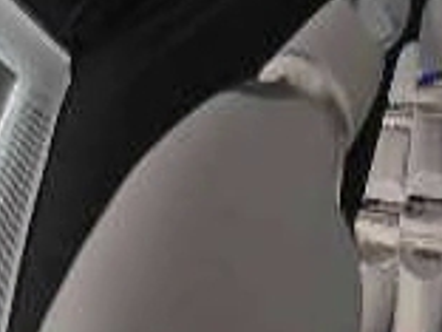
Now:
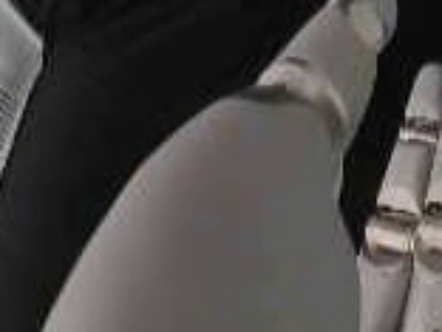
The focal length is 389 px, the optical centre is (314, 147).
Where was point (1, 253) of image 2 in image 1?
[42, 261]
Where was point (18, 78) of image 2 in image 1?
[48, 92]
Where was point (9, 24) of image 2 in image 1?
[35, 40]
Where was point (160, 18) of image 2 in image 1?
[182, 17]
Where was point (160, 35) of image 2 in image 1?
[183, 33]
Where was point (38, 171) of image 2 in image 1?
[73, 178]
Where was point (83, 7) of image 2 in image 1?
[106, 17]
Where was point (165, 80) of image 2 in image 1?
[192, 74]
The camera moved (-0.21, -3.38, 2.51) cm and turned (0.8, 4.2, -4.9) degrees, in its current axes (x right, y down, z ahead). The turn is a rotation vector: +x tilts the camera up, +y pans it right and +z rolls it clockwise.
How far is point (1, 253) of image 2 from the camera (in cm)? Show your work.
Match in image 1: (42, 261)
Lens distortion: too large to triangulate
Depth ~ 92.3 cm
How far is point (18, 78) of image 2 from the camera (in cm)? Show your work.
Match in image 1: (48, 92)
Lens distortion: too large to triangulate
Depth ~ 120.0 cm
